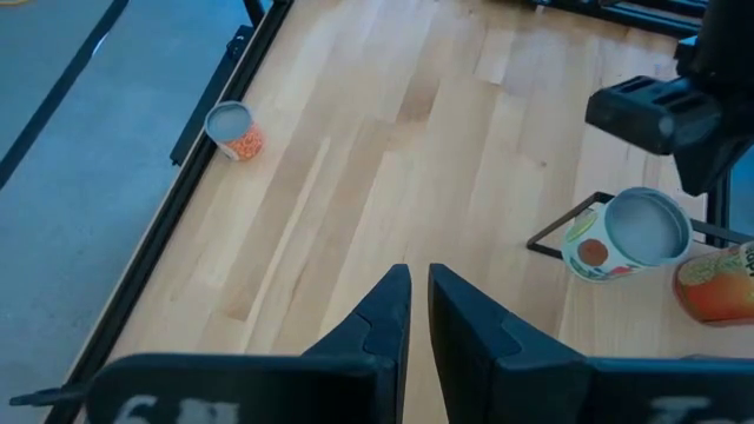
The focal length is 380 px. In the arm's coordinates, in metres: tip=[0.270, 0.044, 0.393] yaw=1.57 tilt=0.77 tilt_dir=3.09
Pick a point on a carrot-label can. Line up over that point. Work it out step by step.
Carrot-label can: pixel (713, 283)
Where the gripper would land: (374, 362)
Gap right in the image ~ 0.282 m
Gap up in the image ~ 0.052 m
Image right, in the arm's axes = (cos(yaw), sin(yaw)) = (cos(1.57), sin(1.57)) = (0.001, 1.000)
Image up, in the arm's axes = (-sin(yaw), cos(yaw)) = (-1.000, 0.001)
Move = gap right * image right + gap up * image up = 0.282 * (0.001, 1.000) + 0.052 * (-1.000, 0.001) = (-0.052, 0.282) m
Target = tip + move = (0.270, 0.044) + (-0.052, 0.282) = (0.218, 0.326) m
Distance to move = sqrt((-0.052)**2 + 0.282**2) = 0.287 m
Lined up already (within 0.02 m)? 0.287 >= 0.02, so no
